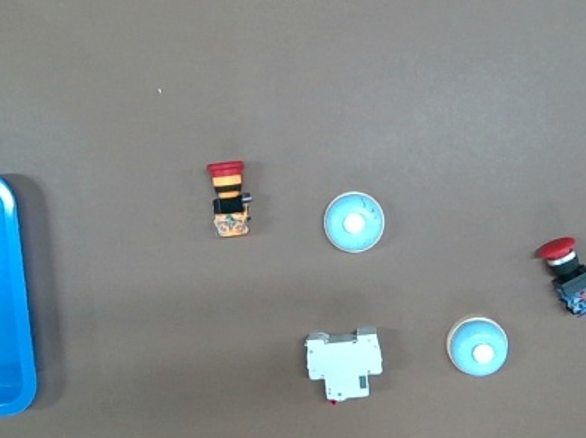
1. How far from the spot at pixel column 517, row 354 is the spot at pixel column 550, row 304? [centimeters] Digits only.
6.5
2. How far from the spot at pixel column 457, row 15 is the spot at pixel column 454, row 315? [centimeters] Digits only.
31.7
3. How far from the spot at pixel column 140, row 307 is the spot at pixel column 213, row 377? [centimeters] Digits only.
11.1
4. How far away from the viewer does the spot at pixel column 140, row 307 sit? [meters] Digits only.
0.656
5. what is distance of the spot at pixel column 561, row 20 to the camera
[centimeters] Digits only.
59.2
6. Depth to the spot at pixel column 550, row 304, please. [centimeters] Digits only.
60.8
